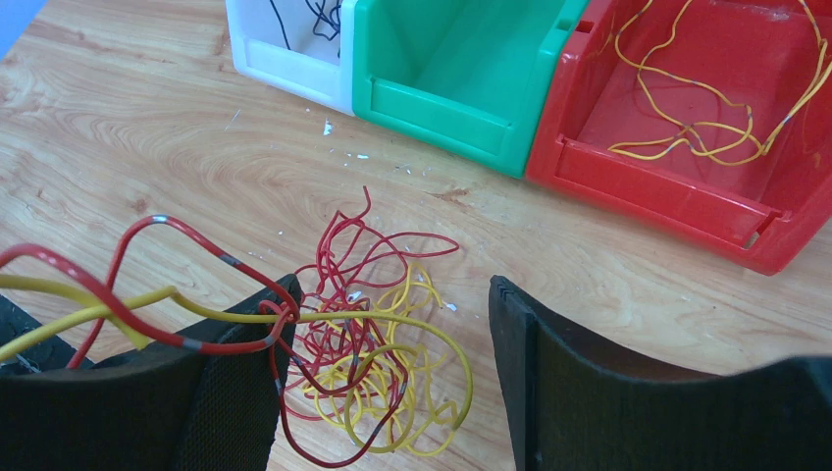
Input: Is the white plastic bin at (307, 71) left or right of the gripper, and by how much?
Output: left by 6.6 centimetres
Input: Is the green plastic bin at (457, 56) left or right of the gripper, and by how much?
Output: right by 3.8 centimetres
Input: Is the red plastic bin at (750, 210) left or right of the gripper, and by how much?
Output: right by 15.1 centimetres
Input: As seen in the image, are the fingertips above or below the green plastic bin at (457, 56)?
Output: below
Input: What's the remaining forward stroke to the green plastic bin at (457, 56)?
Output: 21.1 centimetres
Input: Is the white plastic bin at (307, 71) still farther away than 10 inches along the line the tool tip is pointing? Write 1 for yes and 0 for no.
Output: 0
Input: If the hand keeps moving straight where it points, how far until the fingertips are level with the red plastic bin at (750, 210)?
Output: 4.2 centimetres
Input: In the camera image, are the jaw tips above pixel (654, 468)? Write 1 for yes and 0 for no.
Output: 1
